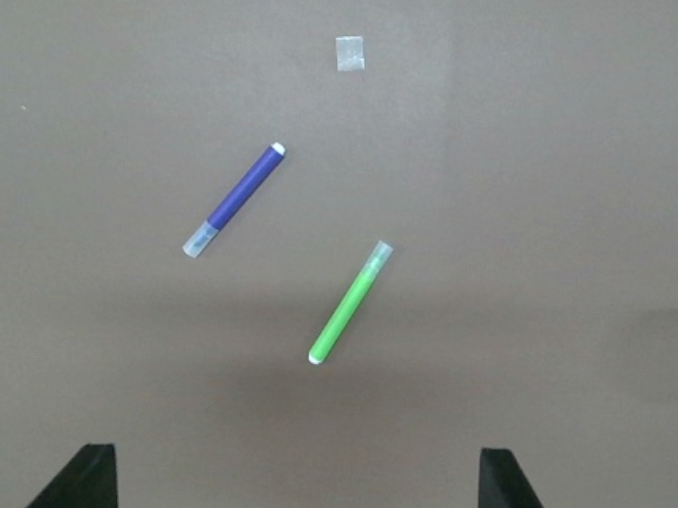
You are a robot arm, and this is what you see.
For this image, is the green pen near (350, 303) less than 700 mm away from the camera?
Yes
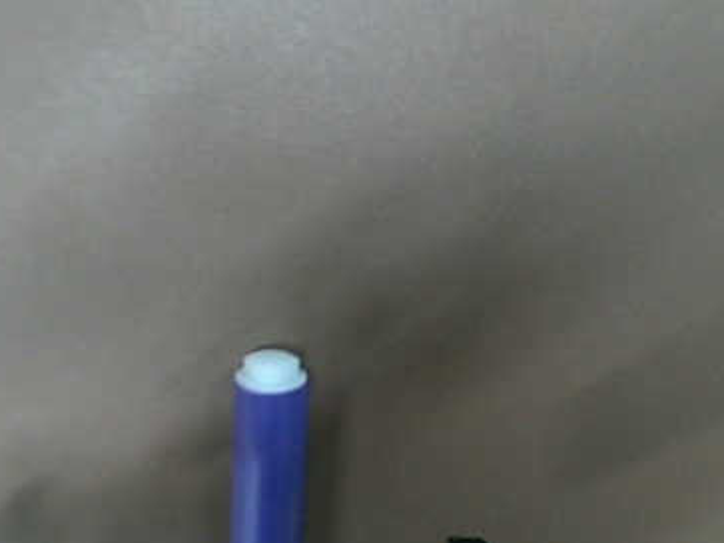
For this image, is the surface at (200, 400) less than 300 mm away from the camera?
Yes
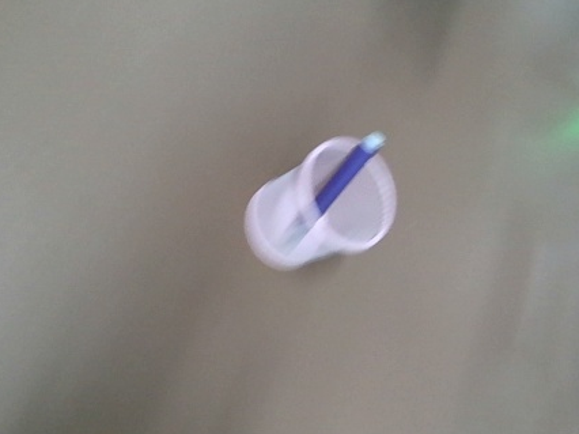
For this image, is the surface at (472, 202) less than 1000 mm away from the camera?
Yes
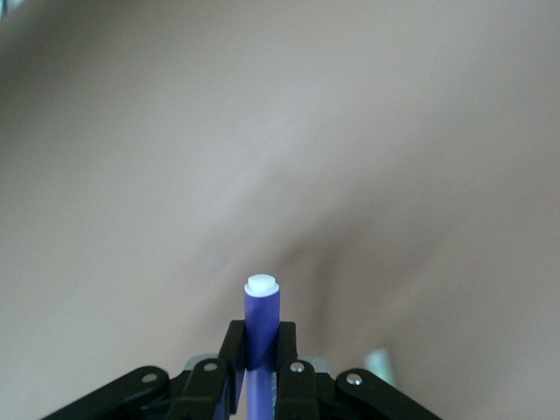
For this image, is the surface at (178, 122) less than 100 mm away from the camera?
No
